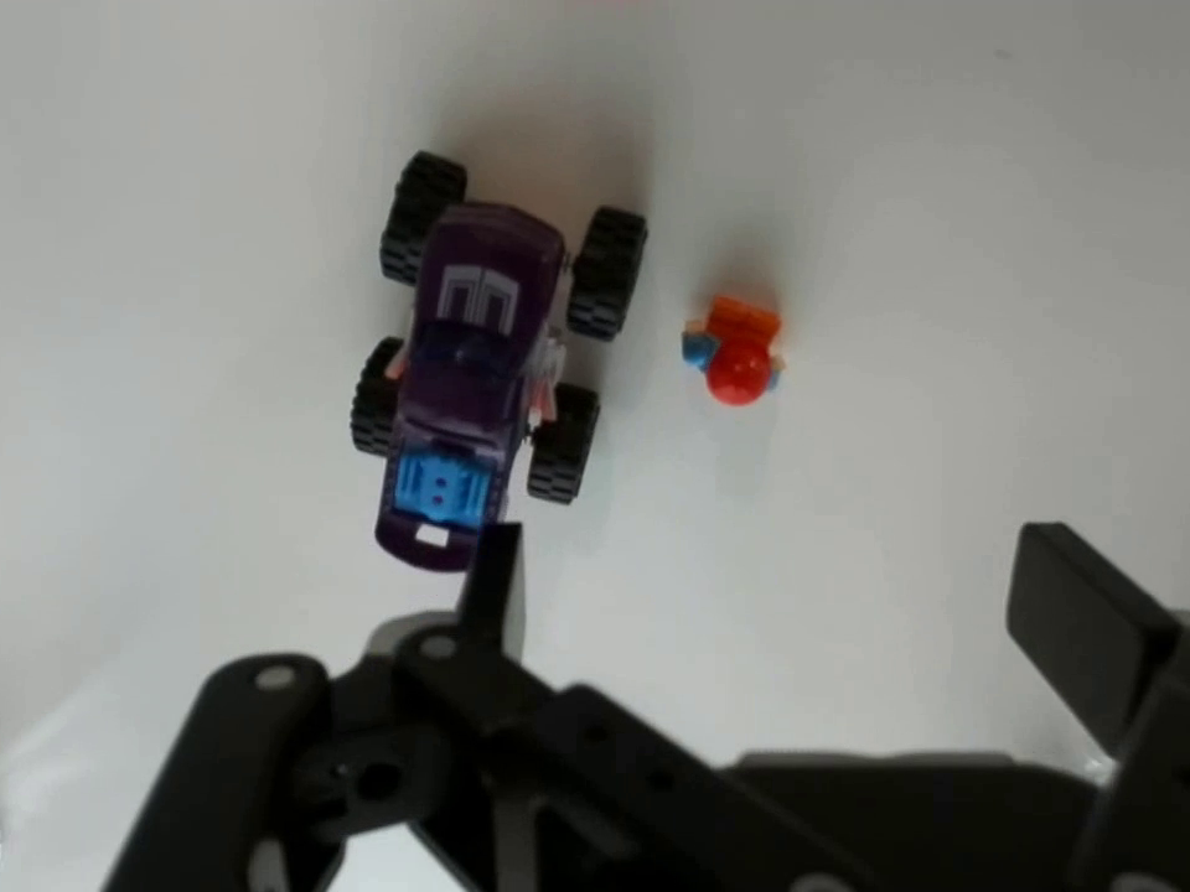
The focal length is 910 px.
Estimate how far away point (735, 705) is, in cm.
26.0
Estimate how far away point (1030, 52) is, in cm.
18.8
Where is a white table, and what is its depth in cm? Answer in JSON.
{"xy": [993, 222], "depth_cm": 20.2}
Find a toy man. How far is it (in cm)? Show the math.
Location: (739, 354)
Edge pixels: (706, 385), (770, 308)
Apparent span = √((770 − 706)² + (385 − 308)²) = 100 px
True span ≈ 2.4 cm
Depth = focal length × true span / apparent span = 910 × 2.4 / 100 = 21.8 cm
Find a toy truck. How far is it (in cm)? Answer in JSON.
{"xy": [471, 371], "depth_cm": 17.9}
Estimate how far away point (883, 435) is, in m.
0.22
